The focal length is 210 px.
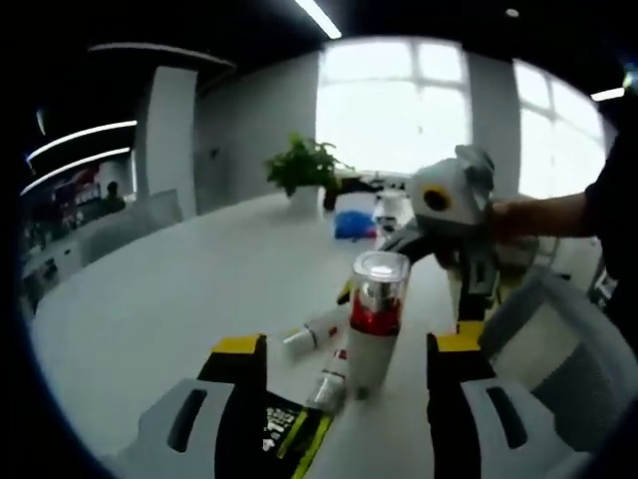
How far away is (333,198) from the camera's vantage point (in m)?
1.04

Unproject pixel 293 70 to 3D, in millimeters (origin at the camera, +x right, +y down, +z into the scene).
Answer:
(-555, -2106, 1843)

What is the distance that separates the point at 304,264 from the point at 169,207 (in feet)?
5.33

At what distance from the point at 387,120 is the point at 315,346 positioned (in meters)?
2.24

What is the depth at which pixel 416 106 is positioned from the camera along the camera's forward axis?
1.74m

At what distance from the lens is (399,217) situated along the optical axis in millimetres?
912

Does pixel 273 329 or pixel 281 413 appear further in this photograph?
pixel 273 329

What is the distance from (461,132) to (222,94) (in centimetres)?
310.5

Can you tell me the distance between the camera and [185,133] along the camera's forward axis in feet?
5.91

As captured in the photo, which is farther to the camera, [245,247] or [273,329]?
[245,247]

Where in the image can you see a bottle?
(375, 318)

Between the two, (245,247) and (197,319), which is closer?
(197,319)

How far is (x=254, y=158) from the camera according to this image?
2.35 m

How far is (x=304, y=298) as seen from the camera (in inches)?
14.51

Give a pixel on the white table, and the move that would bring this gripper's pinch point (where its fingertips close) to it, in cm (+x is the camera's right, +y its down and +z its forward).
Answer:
(169, 288), offset (-37.6, 4.5, 22.8)

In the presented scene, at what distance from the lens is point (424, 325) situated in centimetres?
30.1

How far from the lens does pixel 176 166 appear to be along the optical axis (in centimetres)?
185.5

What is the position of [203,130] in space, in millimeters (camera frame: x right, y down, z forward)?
(-2033, -1730, 2326)

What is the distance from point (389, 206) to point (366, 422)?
962mm

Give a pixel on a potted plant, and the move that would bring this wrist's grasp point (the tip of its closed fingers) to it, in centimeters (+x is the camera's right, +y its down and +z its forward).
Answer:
(304, 165), offset (-14.9, -39.9, 73.4)
